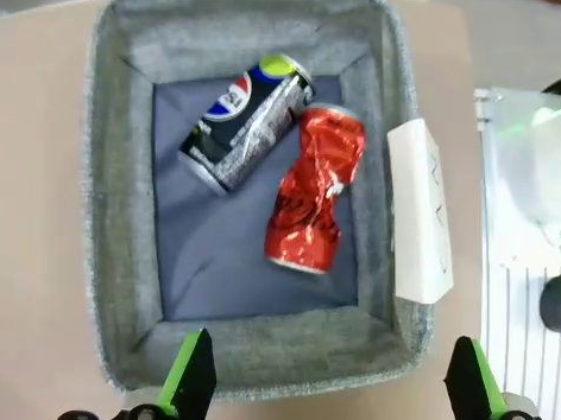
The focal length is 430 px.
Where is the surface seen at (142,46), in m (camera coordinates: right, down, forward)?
(-0.116, -0.138, 0.332)

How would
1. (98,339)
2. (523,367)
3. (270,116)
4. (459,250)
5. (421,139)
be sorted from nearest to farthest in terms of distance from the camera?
(98,339)
(421,139)
(270,116)
(459,250)
(523,367)

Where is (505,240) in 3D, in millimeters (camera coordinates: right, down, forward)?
(283, 35, 491)

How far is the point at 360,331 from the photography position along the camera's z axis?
33.4cm

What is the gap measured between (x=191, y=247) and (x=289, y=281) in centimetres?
8.6

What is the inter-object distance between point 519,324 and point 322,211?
1.195 feet

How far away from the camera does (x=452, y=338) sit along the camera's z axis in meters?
0.349

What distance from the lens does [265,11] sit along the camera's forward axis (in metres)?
0.317

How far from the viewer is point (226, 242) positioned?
35.4 cm

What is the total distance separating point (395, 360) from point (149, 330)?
0.634ft

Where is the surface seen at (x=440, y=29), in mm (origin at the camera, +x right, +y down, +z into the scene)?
(157, -184, 386)

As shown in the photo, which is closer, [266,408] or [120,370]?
[120,370]

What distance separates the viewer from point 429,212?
27.5 centimetres

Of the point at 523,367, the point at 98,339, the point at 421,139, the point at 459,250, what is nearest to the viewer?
the point at 98,339

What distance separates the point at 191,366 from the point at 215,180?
0.206 metres

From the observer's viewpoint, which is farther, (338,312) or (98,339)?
(338,312)

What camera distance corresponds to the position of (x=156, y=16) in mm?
303

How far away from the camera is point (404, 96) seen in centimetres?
28.7

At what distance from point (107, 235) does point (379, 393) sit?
25.8 centimetres

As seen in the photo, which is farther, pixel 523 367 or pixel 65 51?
pixel 523 367

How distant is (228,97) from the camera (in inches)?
12.62

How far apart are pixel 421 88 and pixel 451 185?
3.74 inches

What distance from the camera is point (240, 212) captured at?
357 millimetres
